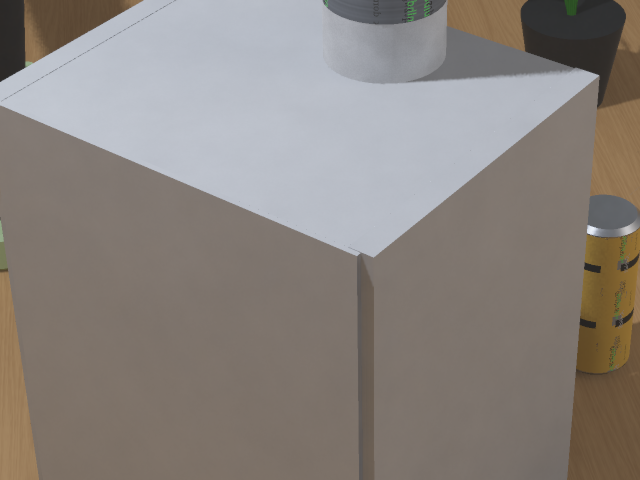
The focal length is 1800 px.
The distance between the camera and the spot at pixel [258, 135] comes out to 40.6 inches.
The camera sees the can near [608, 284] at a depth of 51.4 inches.
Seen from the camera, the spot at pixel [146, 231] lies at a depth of 40.7 inches.
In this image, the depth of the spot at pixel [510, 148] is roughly 39.9 inches.
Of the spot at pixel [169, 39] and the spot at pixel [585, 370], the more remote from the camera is the spot at pixel [585, 370].
